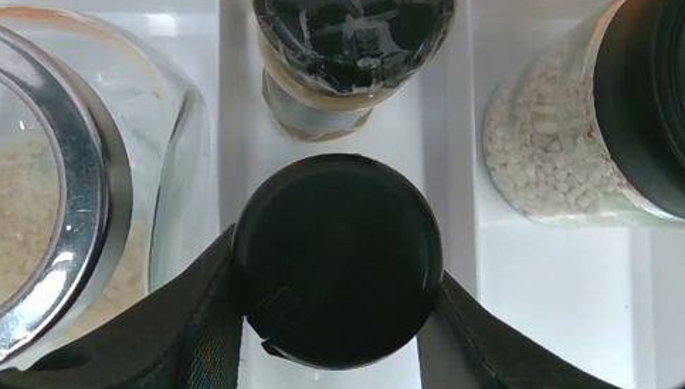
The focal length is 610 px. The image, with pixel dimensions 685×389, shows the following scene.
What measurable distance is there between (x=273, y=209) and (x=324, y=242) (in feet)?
0.04

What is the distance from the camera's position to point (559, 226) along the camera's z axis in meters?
0.23

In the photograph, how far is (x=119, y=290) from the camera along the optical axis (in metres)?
0.13

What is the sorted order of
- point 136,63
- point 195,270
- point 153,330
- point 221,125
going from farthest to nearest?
point 221,125 > point 136,63 > point 195,270 > point 153,330

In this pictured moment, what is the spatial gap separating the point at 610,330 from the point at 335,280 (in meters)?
0.15

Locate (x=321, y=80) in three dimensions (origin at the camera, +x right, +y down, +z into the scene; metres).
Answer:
(-0.004, -0.022, 0.119)

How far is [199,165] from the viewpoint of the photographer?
15.9cm

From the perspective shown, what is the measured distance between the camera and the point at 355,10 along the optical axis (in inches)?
4.57

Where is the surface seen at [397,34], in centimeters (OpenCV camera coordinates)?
(1.1, -3.1, 11.7)

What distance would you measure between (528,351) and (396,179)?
0.04 metres

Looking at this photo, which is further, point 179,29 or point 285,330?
point 179,29

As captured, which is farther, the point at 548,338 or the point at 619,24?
the point at 548,338

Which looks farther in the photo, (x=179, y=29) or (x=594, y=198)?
(x=179, y=29)

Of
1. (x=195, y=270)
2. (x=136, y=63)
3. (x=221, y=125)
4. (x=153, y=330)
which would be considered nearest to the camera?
(x=153, y=330)

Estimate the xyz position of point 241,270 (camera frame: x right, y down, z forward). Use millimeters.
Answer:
(-20, 15, 120)

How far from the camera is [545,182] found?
19.0 centimetres

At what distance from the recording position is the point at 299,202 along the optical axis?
0.12m

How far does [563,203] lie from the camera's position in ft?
0.63

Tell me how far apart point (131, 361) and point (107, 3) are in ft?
0.54

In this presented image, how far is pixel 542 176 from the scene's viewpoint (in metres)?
0.19

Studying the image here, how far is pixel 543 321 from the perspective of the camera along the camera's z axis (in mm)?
227

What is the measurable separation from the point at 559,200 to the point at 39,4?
18.4cm

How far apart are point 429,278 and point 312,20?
0.180 ft
